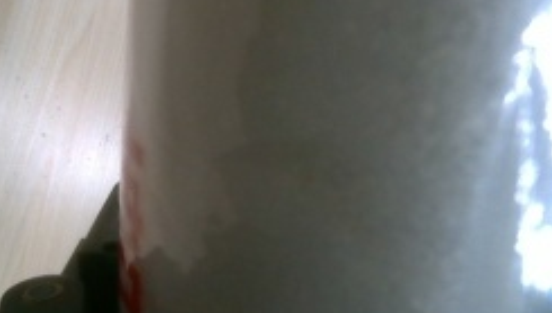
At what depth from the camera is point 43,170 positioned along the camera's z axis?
247 millimetres

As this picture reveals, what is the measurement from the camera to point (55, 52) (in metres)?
0.237

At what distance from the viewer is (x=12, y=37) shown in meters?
0.200

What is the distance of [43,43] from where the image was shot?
8.87 inches

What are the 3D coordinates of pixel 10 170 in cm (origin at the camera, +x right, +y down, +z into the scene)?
(-12.5, 0.6, 21.7)

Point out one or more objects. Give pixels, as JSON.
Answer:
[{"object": "bag", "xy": [348, 199]}]

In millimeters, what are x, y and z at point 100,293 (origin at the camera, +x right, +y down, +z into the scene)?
(-29, 23, 76)

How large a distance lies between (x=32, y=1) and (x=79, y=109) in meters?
0.079

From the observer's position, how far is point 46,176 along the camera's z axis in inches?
9.93

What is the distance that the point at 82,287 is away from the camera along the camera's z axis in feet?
0.243

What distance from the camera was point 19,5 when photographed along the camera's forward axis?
20.1 centimetres

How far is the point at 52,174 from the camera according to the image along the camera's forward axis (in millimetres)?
259
